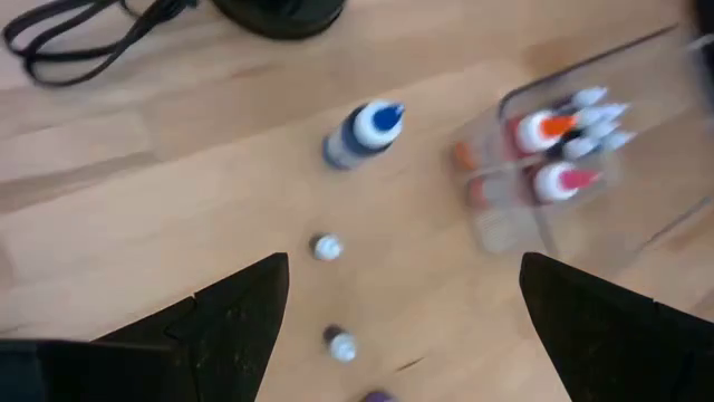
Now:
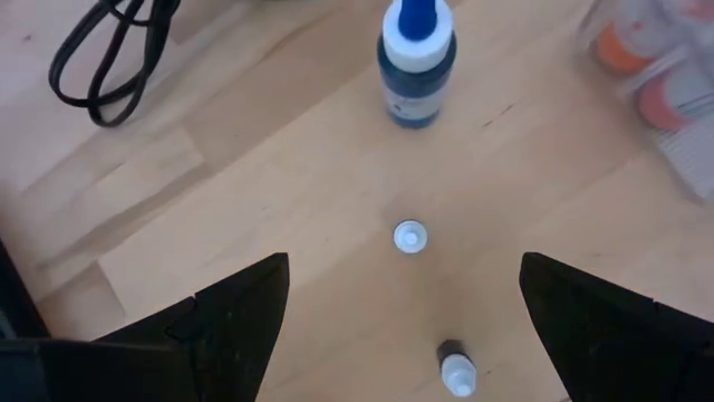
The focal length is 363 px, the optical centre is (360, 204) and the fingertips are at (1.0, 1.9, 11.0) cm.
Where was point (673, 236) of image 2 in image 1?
[467, 274]
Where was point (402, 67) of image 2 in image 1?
[363, 142]
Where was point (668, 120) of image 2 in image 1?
[480, 204]
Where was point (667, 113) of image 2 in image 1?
[481, 200]
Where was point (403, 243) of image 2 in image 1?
[328, 251]
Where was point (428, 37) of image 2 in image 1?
[386, 131]
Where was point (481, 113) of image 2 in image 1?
[382, 171]
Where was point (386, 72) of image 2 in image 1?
[344, 136]
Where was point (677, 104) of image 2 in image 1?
[486, 197]
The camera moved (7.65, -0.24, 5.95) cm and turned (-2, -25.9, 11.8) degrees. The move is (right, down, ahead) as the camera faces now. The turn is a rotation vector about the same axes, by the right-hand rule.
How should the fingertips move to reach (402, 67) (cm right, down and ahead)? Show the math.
Same point in image 1: (363, 142)
Lens distortion: small
Without the rotation = (363, 142) rotated by (2, 25.9, -11.8) degrees = (523, 104)
Shift in x = 523 - 402 = 121 px
Pixels from centre = 523 - 360 = 163 px
Depth = (focal length · move right - pixels from centre · move ahead) / shift = (363 · 7.65 - 163 · 5.95) / 121 = (2776.95 - 969.85) / 121 = 1807.1 / 121 = 14.9 cm
Right of the camera = (x - centre x) · depth / focal length = (402 - 360) · 14.9 / 363 = 1.7 cm
Down from the camera = (y - centre y) · depth / focal length = (67 - 204) · 14.9 / 363 = -5.6 cm
From the fingertips = (right, down, depth) - fingertips = (1.7, -5.6, 14.9) - (1.0, 1.9, 11.0) = (0.7, -7.5, 3.9) cm
Between the fingers? no
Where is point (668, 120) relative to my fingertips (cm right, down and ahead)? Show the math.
Same point in image 1: (480, 204)
Lens distortion: small, but there's too little parallax to triangulate reliably
Depth ≈ 20.3 cm
Right of the camera ≈ 17.5 cm
Down from the camera ≈ -4.8 cm
From the fingertips = (right, down, depth) - fingertips = (17.5, -4.8, 20.3) - (1.0, 1.9, 11.0) = (16.5, -6.7, 9.3) cm
Between the fingers? no
